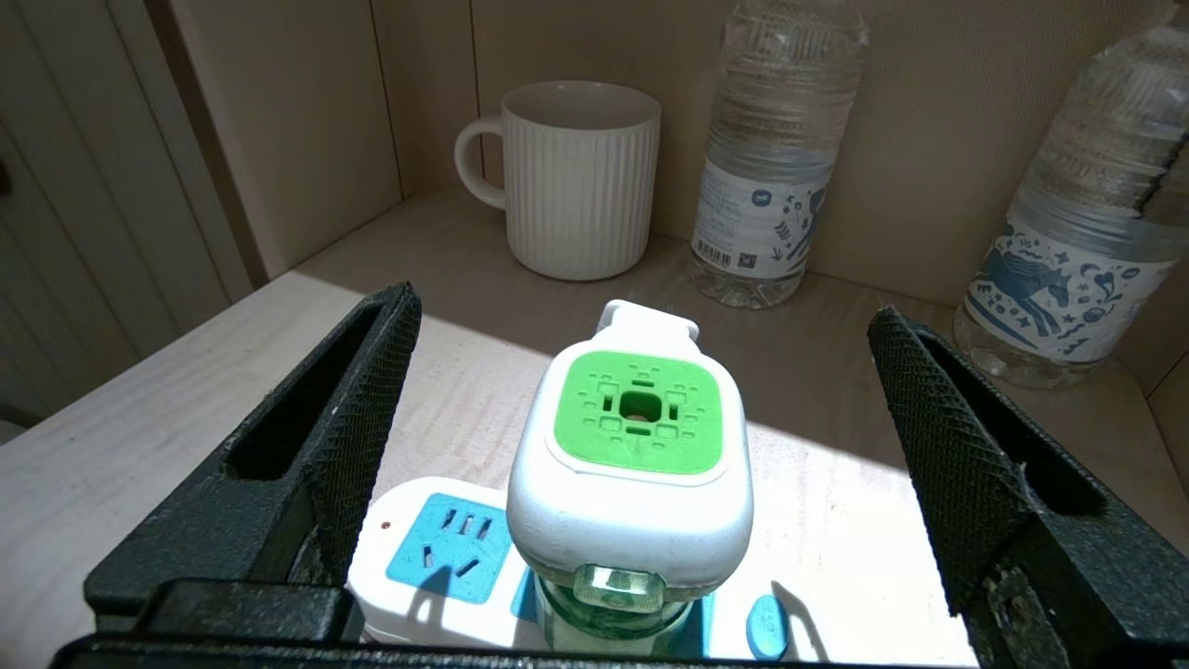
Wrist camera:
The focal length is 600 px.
### I need the width of the white ribbed mug at column 563, row 212. (in inches)
4.9

### Tell me which of the blue oval button at column 765, row 619 and the white ribbed mug at column 563, row 212 sits nearer to the lens.
blue oval button

